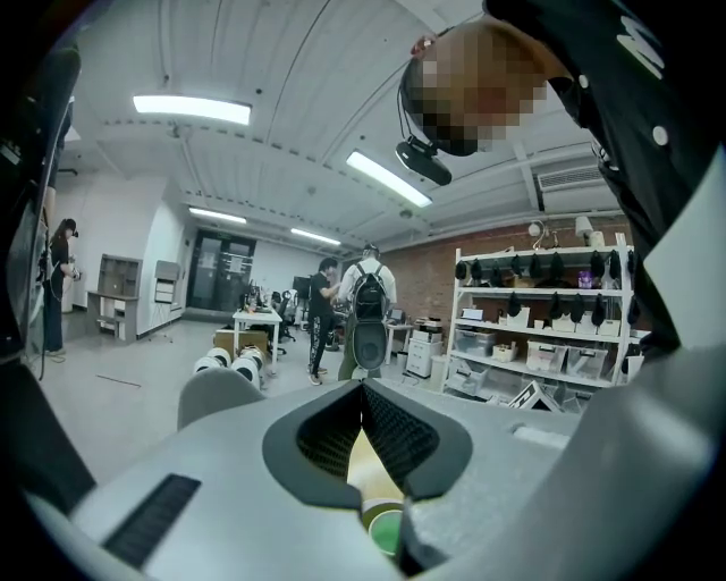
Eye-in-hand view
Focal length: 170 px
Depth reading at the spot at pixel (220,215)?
272 cm
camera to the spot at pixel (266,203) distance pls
321 cm
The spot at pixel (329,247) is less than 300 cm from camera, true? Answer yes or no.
no
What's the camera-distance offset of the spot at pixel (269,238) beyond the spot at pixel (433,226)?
123 cm
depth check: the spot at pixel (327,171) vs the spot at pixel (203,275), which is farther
the spot at pixel (203,275)
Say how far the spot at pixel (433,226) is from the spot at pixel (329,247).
328 cm
